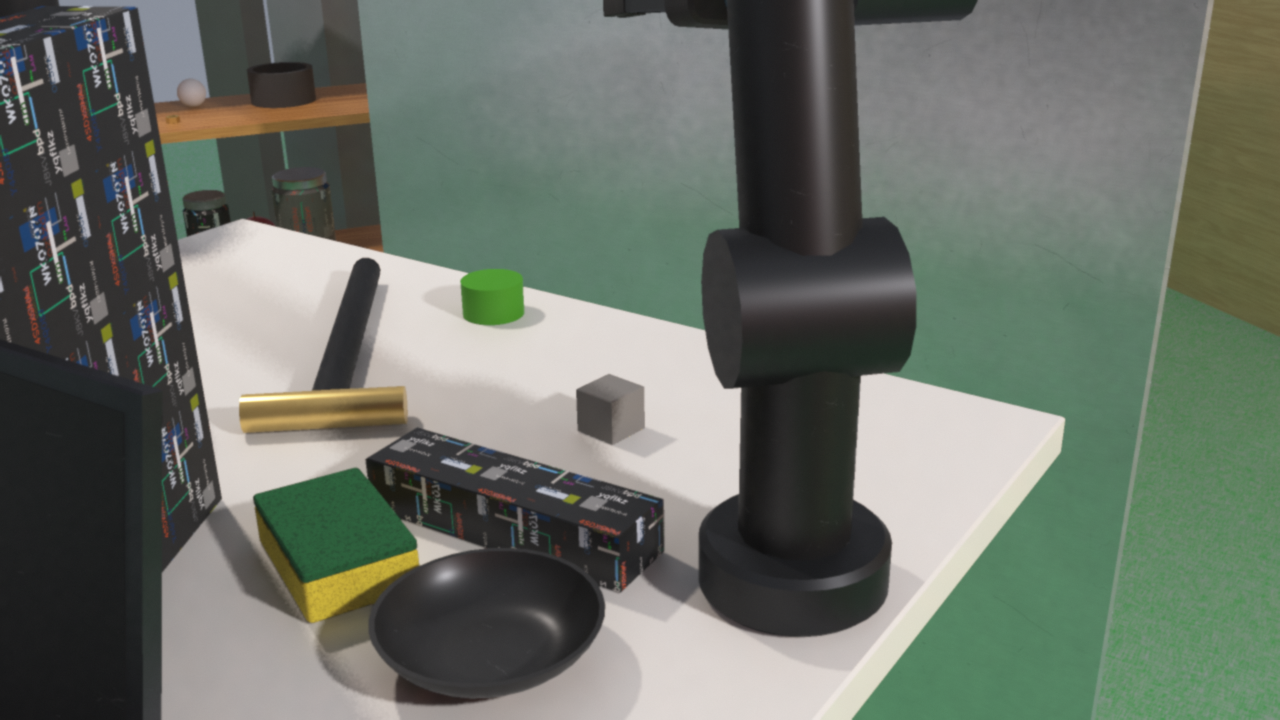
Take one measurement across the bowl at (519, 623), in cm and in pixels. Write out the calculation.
Real size ≈ 11.6 cm
Endpoints: (369, 623), (602, 623)
Size in the image = 602 − 369 = 233 px
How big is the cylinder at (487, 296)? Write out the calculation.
Real size ≈ 5.1 cm
Endpoints: (461, 298), (523, 295)
Size in the image = √((523 − 461)² + (298 − 295)²) = 62 px
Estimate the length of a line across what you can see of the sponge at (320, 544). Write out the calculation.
Real size ≈ 6.9 cm
Endpoints: (278, 570), (388, 505)
Size in the image = √((388 − 278)² + (570 − 505)²) = 128 px
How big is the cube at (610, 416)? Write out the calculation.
Real size ≈ 4.9 cm
Endpoints: (610, 374), (610, 443)
Size in the image = 443 − 374 = 69 px
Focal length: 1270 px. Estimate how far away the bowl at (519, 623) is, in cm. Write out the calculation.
Depth = focal length × real size / size in the image = 1270 × 11.6 / 233 = 63.2 cm
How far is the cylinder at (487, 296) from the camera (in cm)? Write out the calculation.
Depth = focal length × real size / size in the image = 1270 × 5.1 / 62 = 104.5 cm
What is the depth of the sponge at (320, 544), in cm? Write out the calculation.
Depth = focal length × real size / size in the image = 1270 × 6.9 / 128 = 68.5 cm
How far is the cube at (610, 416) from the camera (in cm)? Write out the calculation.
Depth = focal length × real size / size in the image = 1270 × 4.9 / 69 = 90.2 cm
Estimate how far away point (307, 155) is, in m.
2.17
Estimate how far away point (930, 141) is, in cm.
107.7
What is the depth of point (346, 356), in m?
0.93
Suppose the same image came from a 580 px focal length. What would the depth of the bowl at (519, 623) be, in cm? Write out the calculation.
Depth = focal length × real size / size in the image = 580 × 11.6 / 233 = 28.9 cm
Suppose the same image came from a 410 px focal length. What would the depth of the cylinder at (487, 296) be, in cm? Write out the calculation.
Depth = focal length × real size / size in the image = 410 × 5.1 / 62 = 33.7 cm
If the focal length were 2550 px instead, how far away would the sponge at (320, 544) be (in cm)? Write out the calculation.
Depth = focal length × real size / size in the image = 2550 × 6.9 / 128 = 137.5 cm
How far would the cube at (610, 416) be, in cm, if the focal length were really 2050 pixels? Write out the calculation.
Depth = focal length × real size / size in the image = 2050 × 4.9 / 69 = 145.6 cm
